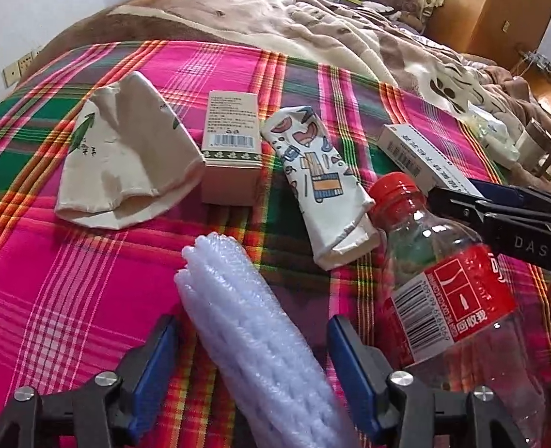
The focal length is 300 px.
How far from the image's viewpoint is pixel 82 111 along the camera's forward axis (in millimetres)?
138

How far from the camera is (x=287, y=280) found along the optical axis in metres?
0.140

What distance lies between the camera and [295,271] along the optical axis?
0.145 m

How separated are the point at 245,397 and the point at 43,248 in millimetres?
123

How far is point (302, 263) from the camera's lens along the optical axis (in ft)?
0.485

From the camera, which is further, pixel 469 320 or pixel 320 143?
pixel 320 143

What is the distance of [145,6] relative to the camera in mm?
441

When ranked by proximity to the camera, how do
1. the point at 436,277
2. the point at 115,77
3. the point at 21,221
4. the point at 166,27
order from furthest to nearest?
the point at 166,27
the point at 115,77
the point at 21,221
the point at 436,277

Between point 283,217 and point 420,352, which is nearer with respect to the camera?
point 420,352

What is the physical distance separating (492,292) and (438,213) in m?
0.108

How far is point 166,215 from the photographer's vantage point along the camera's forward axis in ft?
0.486

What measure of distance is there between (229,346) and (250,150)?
9.4cm

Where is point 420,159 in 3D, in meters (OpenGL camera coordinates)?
(0.108, 0.049, -0.201)

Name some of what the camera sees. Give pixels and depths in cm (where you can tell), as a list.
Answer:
- small tan carton (231,145): 14.5 cm
- beige paper bag (122,155): 15.0 cm
- crumpled printed wrapper (322,179): 14.0 cm
- pink plaid tablecloth (16,291): 10.1 cm
- white foam net sleeve (269,373)

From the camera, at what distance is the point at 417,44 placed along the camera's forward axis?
102.0 centimetres

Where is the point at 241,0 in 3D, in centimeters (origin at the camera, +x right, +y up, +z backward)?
(-8.8, 68.3, -71.7)

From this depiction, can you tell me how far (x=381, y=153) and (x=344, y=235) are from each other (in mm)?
133

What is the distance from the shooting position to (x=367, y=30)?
2.439ft
